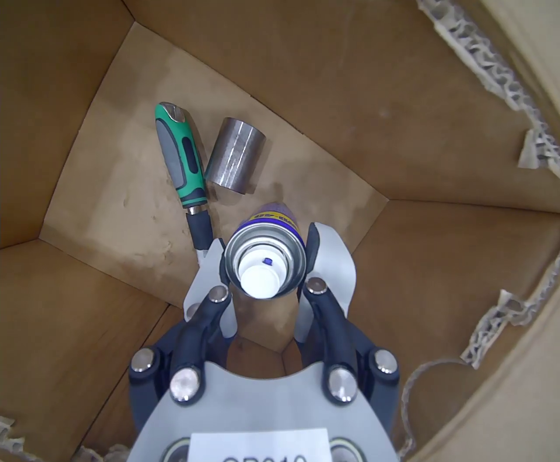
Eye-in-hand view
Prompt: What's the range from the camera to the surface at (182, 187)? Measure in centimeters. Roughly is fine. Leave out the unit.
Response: 19

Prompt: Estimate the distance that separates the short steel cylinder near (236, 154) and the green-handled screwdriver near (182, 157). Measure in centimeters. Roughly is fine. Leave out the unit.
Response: 5

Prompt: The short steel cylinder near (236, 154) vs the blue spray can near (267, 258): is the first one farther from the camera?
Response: Yep.

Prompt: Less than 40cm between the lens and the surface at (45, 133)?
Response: Yep.

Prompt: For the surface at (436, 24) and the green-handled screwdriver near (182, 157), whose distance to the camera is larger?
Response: green-handled screwdriver near (182, 157)

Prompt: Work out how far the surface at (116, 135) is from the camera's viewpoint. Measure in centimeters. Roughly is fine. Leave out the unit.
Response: 20

